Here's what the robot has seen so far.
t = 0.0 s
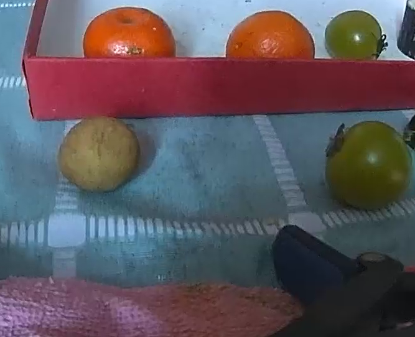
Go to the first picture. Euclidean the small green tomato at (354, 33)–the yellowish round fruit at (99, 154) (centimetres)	16.9
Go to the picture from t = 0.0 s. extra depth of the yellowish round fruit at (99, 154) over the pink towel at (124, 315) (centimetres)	4.3
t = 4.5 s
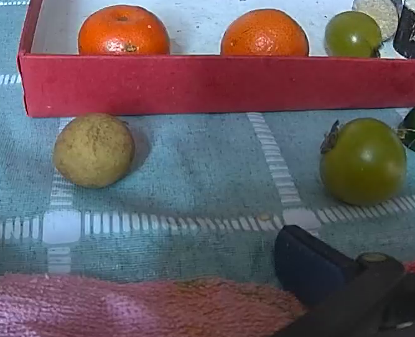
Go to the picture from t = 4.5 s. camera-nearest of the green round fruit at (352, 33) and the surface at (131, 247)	surface at (131, 247)
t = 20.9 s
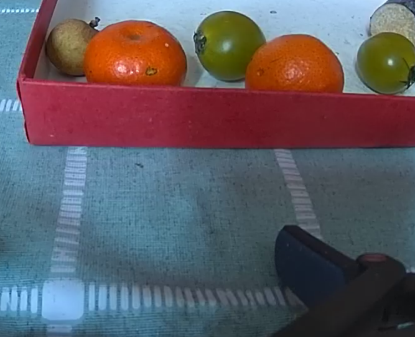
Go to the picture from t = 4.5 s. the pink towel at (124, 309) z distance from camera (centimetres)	12.0
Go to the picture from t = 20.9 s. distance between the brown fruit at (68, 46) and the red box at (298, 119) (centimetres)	10.9
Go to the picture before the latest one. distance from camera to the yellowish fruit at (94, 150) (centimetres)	16.2
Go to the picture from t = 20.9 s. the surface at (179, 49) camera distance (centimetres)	19.4
